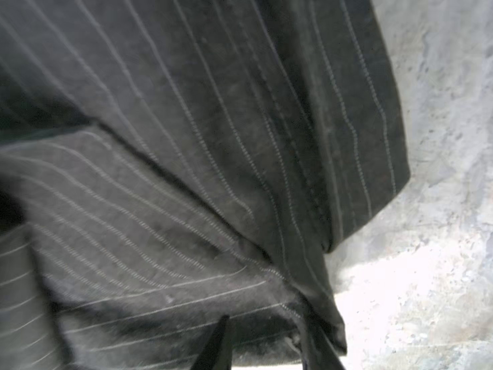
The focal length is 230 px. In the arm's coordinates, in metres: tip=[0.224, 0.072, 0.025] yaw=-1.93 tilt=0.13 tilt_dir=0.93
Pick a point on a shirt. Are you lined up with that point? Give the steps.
Shirt: at (161, 157)
Spot straight below the gripper: (265, 296)
Error right in the picture ~ -0.036 m
Error up in the picture ~ 0.064 m
Picture right, in the arm's axes = (cos(yaw), sin(yaw)) = (cos(-1.93), sin(-1.93)) = (-0.352, -0.936)
Picture up, in the arm's axes = (-sin(yaw), cos(yaw)) = (0.936, -0.352)
Move = error right * picture right + error up * picture up = -0.036 * (-0.352, -0.936) + 0.064 * (0.936, -0.352) = (0.073, 0.011) m
Target = tip + move = (0.224, 0.072) + (0.073, 0.011) = (0.297, 0.083) m
Distance to move = sqrt(0.073**2 + 0.011**2) = 0.074 m
Lined up (within 0.02 m)? 0.074 >= 0.02, so no
